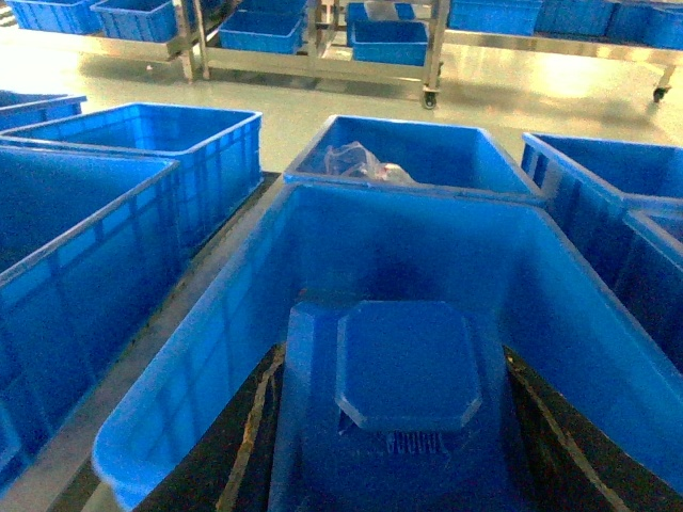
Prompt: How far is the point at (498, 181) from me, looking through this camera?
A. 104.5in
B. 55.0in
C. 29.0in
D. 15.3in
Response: C.

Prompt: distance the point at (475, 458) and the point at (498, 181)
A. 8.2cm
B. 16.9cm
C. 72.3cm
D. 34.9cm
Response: C.

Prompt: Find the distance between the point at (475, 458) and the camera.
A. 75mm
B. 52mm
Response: A.

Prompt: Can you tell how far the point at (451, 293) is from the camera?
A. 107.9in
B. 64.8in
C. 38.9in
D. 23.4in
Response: D.

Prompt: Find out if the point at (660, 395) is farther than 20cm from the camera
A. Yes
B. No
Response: A.

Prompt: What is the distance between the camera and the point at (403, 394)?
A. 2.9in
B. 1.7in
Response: A.

